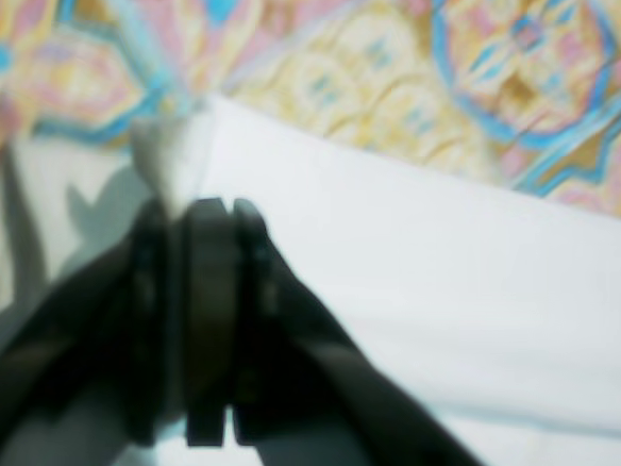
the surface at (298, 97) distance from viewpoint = 201 mm
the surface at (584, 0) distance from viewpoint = 266 mm
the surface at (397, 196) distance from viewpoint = 207 mm
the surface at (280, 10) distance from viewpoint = 201 mm
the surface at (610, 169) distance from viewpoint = 263 mm
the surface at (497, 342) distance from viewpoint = 213 mm
